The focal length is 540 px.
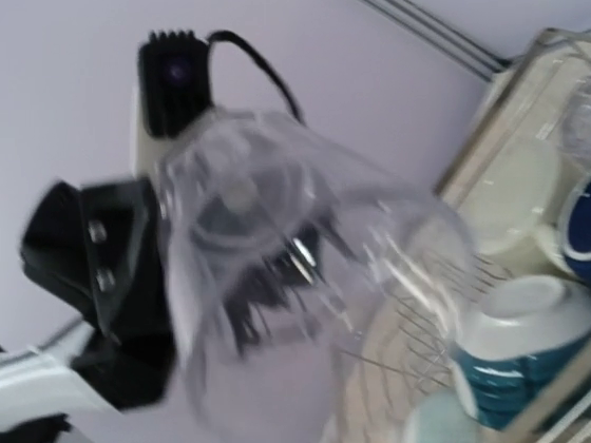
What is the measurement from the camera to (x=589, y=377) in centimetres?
25.9

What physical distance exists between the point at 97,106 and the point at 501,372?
2.178ft

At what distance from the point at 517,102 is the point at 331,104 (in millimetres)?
397

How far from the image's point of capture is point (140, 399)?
357 millimetres

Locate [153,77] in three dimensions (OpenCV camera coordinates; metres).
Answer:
(-0.070, -0.071, 0.256)

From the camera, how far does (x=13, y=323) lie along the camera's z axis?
28.89 inches

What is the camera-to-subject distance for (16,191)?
2.398 ft

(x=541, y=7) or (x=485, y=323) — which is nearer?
(x=485, y=323)

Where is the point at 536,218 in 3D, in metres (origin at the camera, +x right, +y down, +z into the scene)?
(0.166, -0.002, 0.351)

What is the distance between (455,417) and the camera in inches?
13.27

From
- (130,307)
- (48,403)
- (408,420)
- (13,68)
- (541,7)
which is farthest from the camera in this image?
(13,68)

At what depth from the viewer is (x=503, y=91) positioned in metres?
0.48

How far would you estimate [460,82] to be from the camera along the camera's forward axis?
0.86 meters

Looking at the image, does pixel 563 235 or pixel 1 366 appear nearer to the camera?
pixel 563 235

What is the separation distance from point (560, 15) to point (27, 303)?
84.4 centimetres

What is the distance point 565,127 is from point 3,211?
72.1cm

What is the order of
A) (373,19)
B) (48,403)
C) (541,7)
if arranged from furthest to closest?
1. (373,19)
2. (541,7)
3. (48,403)

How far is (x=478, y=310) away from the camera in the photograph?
1.097 ft

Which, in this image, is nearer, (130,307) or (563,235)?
(130,307)

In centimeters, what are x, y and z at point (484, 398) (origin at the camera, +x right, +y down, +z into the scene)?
(11.3, 10.5, 30.2)

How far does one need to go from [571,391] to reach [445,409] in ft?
0.37

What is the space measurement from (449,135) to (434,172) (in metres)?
0.07

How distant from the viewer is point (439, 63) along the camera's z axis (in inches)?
33.46
